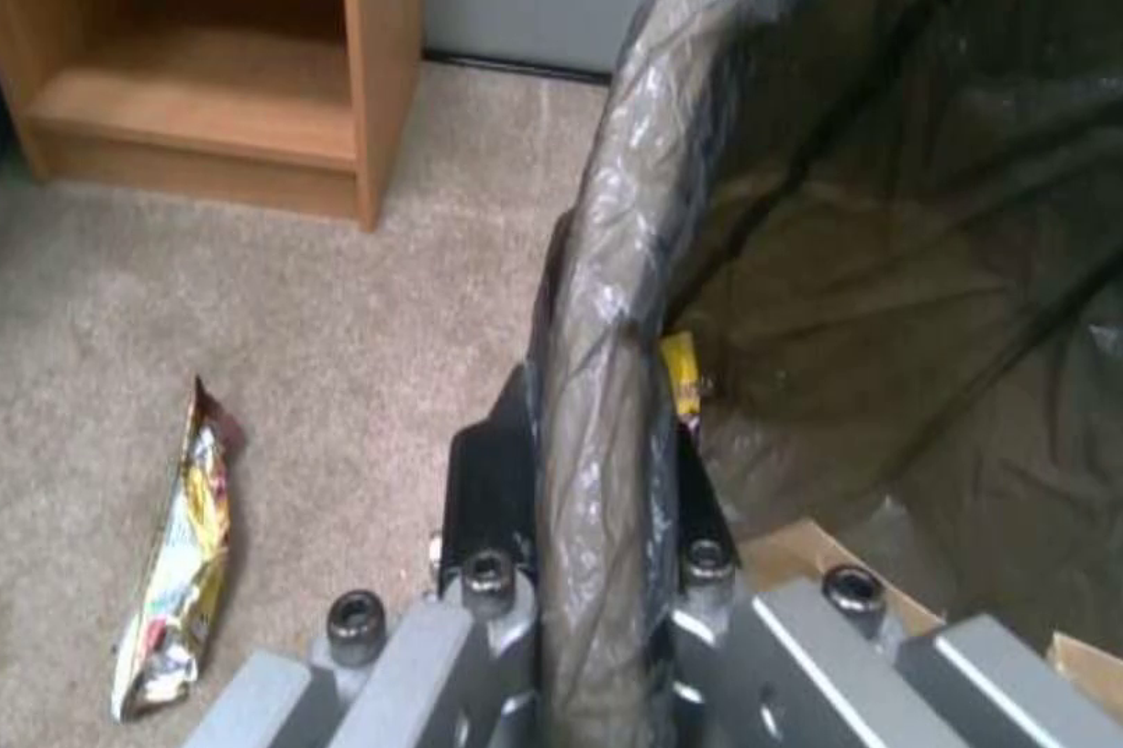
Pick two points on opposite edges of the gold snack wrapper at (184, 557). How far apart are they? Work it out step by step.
True span ≈ 6.0 cm
Edges: (154, 549), (226, 569)
Span in the image = sqrt((226 - 154)^2 + (569 - 549)^2) = 75 px
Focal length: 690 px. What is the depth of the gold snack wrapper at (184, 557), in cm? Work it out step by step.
Distance from the camera = focal length * true span / span in the image = 690 * 6.0 / 75 = 55.2 cm
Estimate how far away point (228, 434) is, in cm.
62.4
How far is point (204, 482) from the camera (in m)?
0.582
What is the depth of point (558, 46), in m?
0.980
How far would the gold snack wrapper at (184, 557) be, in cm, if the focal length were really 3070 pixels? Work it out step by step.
Distance from the camera = focal length * true span / span in the image = 3070 * 6.0 / 75 = 245.6 cm
